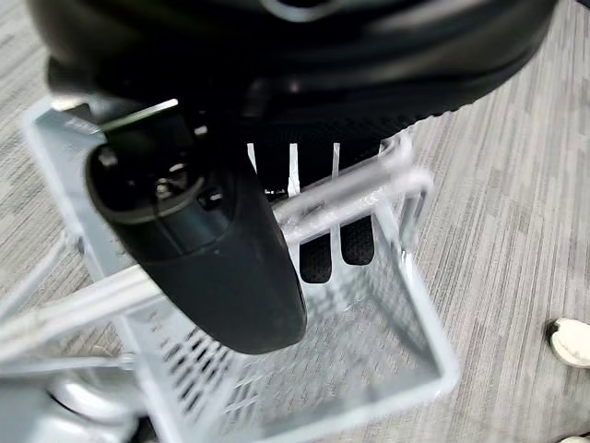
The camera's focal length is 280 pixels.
Q1. I need to know which of the point at <322, 209> and the point at <554, 141> is farther from the camera.
A1. the point at <554, 141>

Q2. the point at <417, 117> further than 10 cm from cam
Return a boolean.
A2. false

Q3. Do you think the point at <443, 233> or the point at <220, 351> is closer to the camera?
A3. the point at <220, 351>

Q4. How far is it from the point at <322, 209> over to the point at <461, 146>?
A4. 102.6 cm

Q5. Estimate, in the real 3D scene, the distance from the point at <220, 351> to the point at <443, 233>.
A5. 73.0 cm

Q6. Compute the depth of the point at <461, 146> in camera coordinates.
A6. 92.9 cm

Q7. How far away from the viewer does the point at <501, 195> sit?
A7. 89.9 cm

